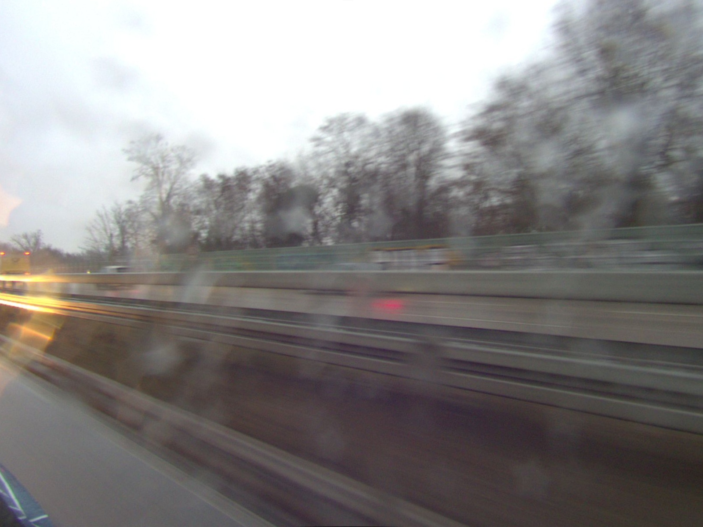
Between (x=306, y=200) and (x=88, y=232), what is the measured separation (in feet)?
124

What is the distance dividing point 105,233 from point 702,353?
208 feet

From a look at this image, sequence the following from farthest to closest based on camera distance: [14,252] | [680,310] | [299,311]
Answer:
[14,252] → [299,311] → [680,310]

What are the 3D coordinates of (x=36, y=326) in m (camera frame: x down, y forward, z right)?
(1.55, 11.08, -7.96)

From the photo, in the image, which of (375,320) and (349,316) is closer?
(375,320)

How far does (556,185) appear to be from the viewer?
1701 centimetres

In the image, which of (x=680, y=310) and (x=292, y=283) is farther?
(x=292, y=283)

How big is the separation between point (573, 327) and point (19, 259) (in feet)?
198

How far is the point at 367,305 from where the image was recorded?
3852mm

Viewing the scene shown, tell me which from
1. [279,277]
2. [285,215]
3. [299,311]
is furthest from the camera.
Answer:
[285,215]

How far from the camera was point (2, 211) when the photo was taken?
24633 mm

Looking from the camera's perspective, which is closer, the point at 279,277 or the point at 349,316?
the point at 349,316

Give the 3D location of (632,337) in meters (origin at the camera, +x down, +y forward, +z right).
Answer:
(0.46, 2.84, 1.82)

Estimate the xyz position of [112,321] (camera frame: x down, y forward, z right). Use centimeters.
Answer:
(92, 717, -391)

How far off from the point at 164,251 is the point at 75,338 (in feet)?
136

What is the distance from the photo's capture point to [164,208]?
1811 inches

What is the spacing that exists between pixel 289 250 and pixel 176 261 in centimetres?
1544

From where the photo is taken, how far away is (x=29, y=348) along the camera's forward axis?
8.12 metres

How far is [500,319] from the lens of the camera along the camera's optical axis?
3.10 metres

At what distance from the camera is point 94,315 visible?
777cm

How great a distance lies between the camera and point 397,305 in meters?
3.64

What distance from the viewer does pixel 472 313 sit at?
3195mm

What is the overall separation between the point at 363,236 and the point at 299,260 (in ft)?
21.6
